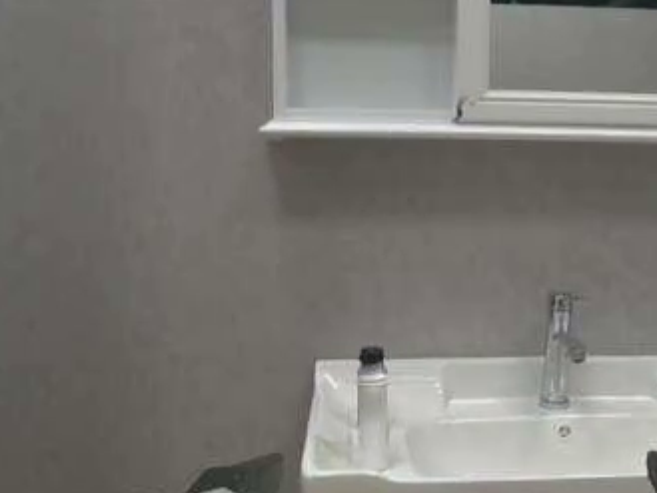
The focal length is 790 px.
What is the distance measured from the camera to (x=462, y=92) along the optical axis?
1.165 m

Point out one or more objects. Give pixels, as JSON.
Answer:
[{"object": "black cap", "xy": [372, 356]}]

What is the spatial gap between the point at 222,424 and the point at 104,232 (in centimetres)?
36.8

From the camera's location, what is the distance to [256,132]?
50.70 inches

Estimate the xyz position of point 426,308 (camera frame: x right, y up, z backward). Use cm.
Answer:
(16.6, -10.4, -130.7)

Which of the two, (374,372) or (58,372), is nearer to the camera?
(374,372)

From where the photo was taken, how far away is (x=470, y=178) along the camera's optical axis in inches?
50.54

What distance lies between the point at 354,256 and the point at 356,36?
35.1cm

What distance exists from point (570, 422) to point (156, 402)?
680mm

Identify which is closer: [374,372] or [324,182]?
[374,372]

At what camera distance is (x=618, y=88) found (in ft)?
3.921

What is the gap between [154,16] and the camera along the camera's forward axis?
4.187ft

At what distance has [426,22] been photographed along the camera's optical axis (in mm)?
1258

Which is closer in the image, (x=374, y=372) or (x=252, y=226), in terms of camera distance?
(x=374, y=372)

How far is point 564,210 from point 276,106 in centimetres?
50.0

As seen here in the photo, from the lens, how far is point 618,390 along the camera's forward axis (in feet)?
4.205

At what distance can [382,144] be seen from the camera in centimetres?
128.3

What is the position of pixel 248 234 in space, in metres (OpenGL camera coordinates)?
(-0.126, 0.019, -1.304)
